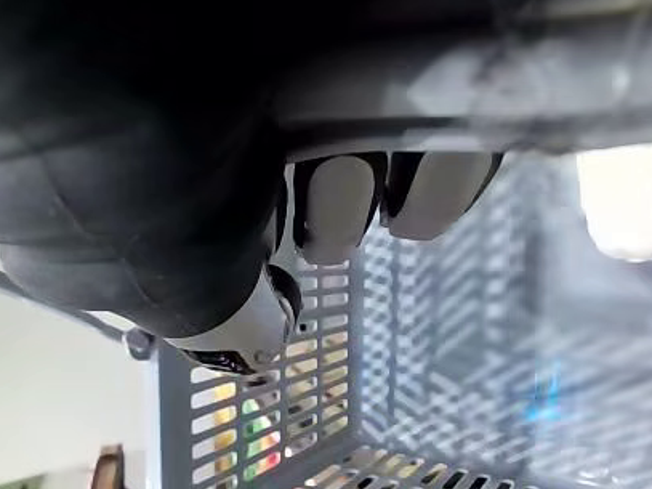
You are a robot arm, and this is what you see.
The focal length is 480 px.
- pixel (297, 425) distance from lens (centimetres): 35
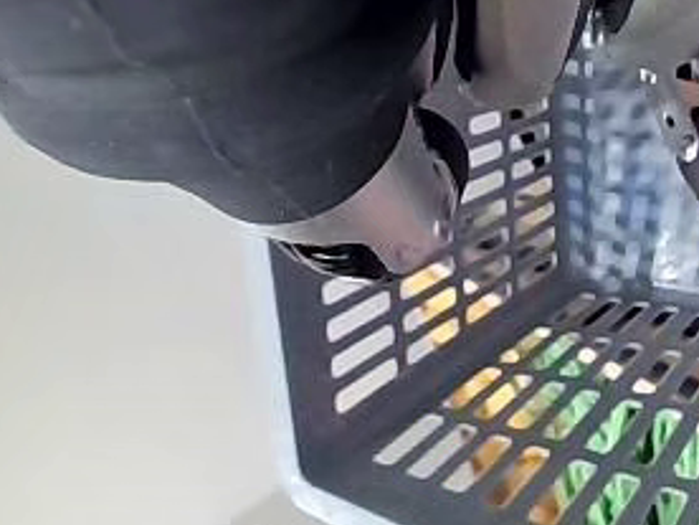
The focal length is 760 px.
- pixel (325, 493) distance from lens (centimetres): 34
